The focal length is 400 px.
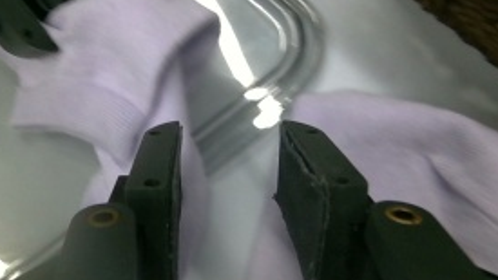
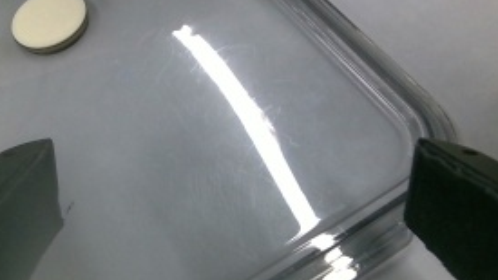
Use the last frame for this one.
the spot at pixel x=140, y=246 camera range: 4.9 in
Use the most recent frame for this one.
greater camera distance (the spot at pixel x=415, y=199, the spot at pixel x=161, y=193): the spot at pixel x=161, y=193
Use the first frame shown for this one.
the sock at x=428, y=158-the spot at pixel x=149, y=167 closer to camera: the spot at pixel x=149, y=167
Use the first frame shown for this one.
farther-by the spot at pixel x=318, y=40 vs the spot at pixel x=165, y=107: 2.1 in
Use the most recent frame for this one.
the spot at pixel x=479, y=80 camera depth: 5.9 in
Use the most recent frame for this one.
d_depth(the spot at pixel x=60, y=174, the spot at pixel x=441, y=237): 2.0 in
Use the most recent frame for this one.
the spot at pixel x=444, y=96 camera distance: 5.8 in
